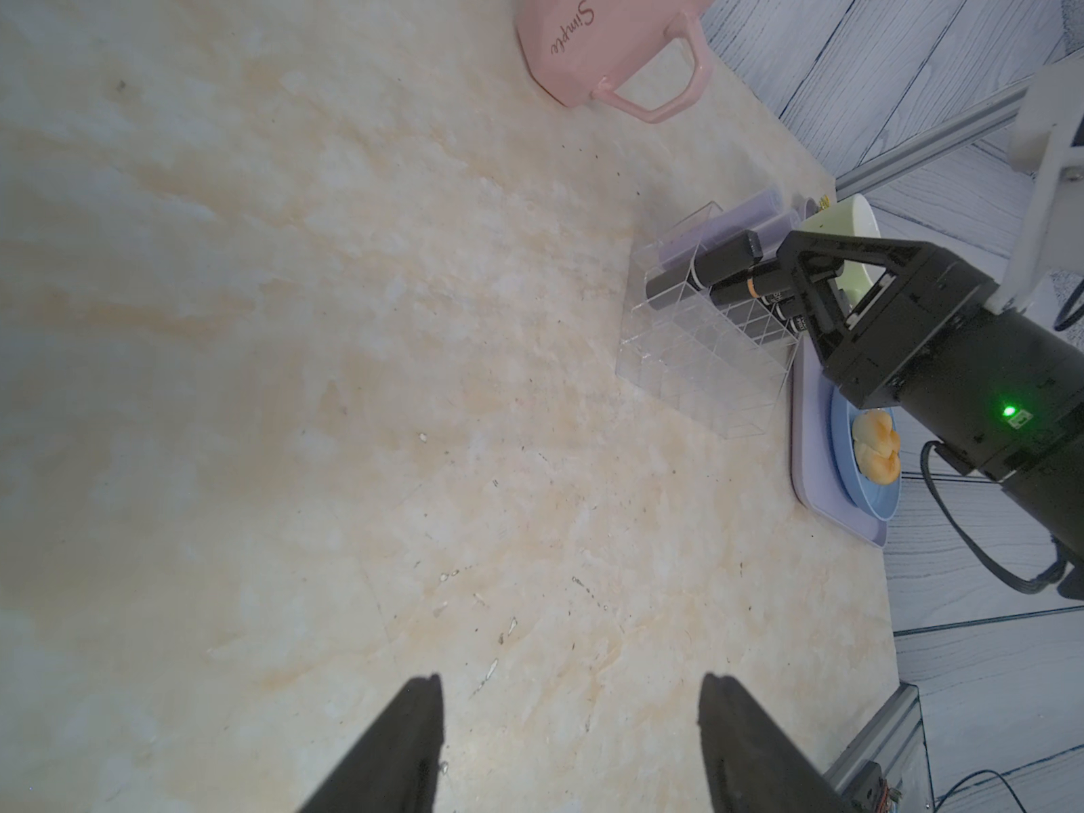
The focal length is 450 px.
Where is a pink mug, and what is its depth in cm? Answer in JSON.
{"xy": [586, 40], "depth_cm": 26.3}
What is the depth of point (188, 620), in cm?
15.4
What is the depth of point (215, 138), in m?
0.177
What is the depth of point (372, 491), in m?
0.200
